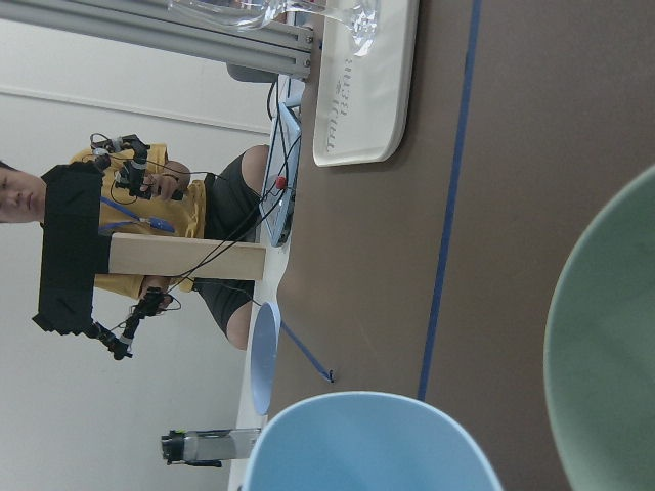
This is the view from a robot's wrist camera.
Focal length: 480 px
Q: dist the surface at x=378, y=78 to the surface at x=303, y=464? Roughly is fine. Answer in a sentence.
A: From the surface at x=378, y=78 to the surface at x=303, y=464 it is 15 inches.
Q: Distance from camera to the surface at x=343, y=448: does it exceed 3 inches? (yes/no)
A: yes
Q: Estimate depth: the surface at x=567, y=319. Roughly is fine. Answer in a sentence.
A: The surface at x=567, y=319 has a depth from the camera of 7 inches.
Q: Guess how far the surface at x=304, y=346 is from the lens. Roughly is fine. Answer in a sentence.
A: The distance between the camera and the surface at x=304, y=346 comes out to 25 inches.
Q: Which of the surface at x=577, y=319 or the surface at x=378, y=78 is the shorter distance from the camera? Answer in a sentence.
A: Measured from the camera, the closer of the surface at x=577, y=319 and the surface at x=378, y=78 is the surface at x=577, y=319.
